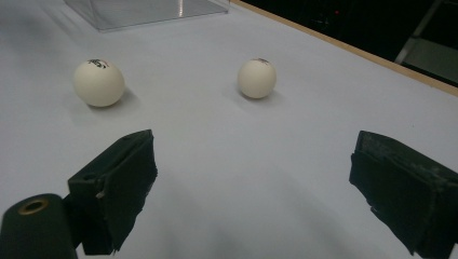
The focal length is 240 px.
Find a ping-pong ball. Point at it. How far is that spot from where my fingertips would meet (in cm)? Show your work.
Where the fingertips would meet: at (246, 147), depth ≈ 11.2 cm
Ping-pong ball: at (99, 84), depth ≈ 18.5 cm
Forward = object depth - fingertip depth = 18.5 - 11.2 = 7.3 cm
Right of the fingertips ≈ -11.1 cm
Down from the fingertips ≈ -4.4 cm
Distance = √(forward² + right² + down²) = √(7.3² + (-11.1)² + (-4.4)²) = 14.0 cm
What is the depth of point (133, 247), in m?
0.13
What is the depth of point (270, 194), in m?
0.16
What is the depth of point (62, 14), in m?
0.35
